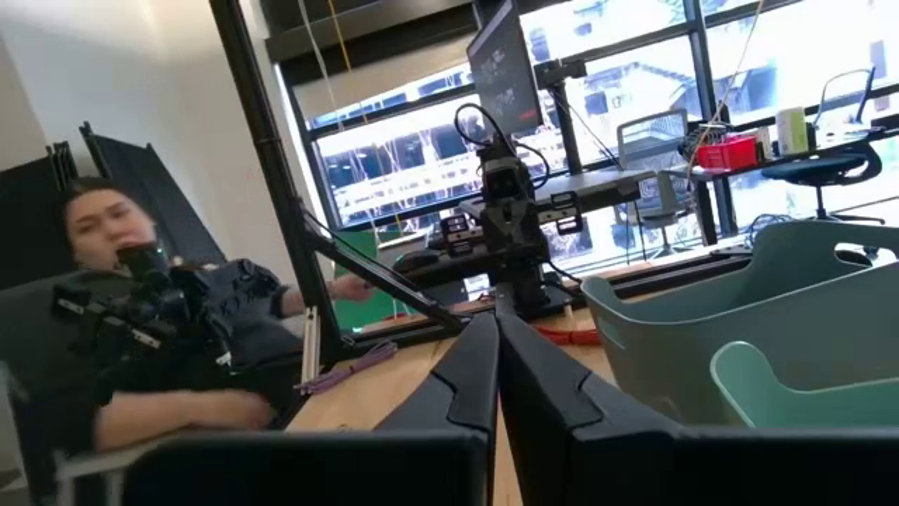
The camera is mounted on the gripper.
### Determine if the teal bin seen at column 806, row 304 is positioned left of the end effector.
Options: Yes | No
No

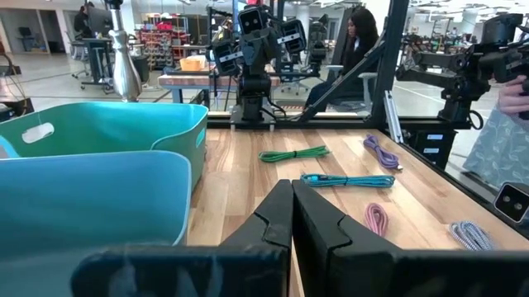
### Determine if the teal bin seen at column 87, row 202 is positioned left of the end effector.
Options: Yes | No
Yes

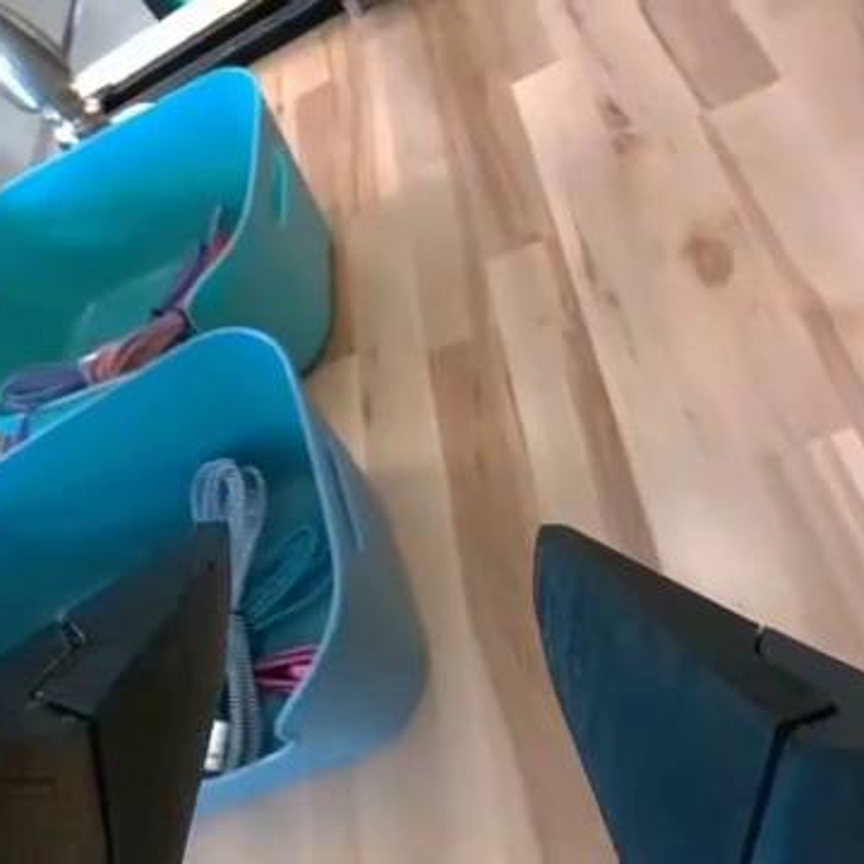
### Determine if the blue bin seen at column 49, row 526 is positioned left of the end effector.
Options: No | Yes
Yes

